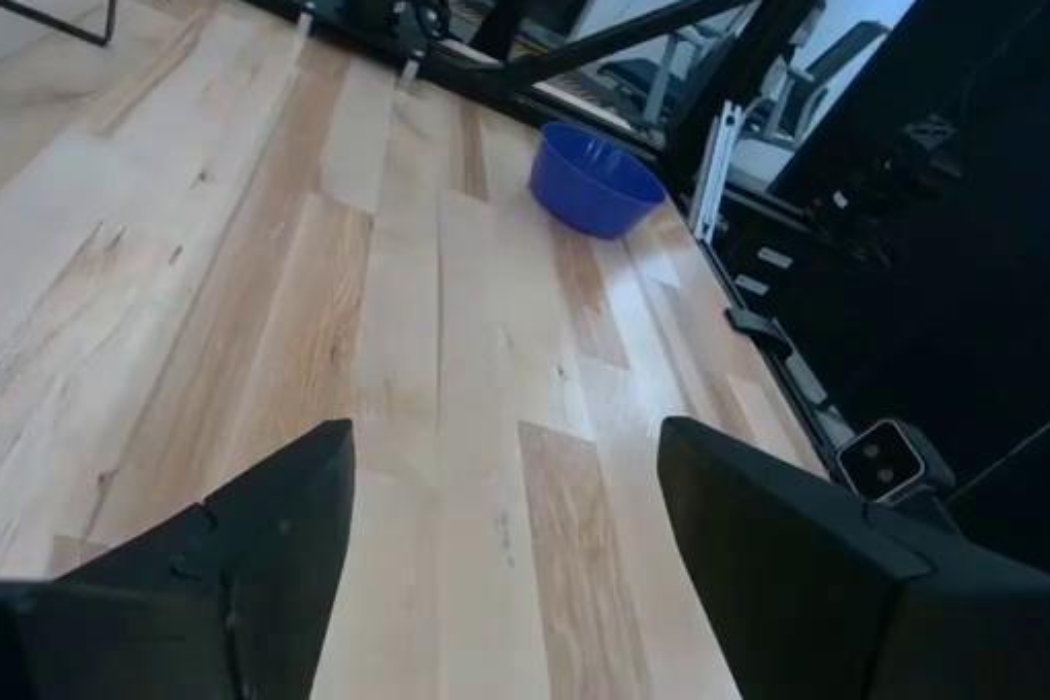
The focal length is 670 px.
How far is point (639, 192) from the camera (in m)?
0.588
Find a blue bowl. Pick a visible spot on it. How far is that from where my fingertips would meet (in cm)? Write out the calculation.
Where the fingertips would meet: pixel (515, 453), depth ~ 11.0 cm
Blue bowl: pixel (598, 188), depth ~ 52.5 cm
Forward = object depth - fingertip depth = 52.5 - 11.0 = 41.5 cm
Right of the fingertips ~ 10.4 cm
Down from the fingertips ~ -13.6 cm
Distance = sqrt(forward**2 + right**2 + down**2) = sqrt(41.5**2 + 10.4**2 + (-13.6)**2) = 44.9 cm
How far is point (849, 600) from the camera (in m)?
0.064
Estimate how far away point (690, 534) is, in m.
0.096
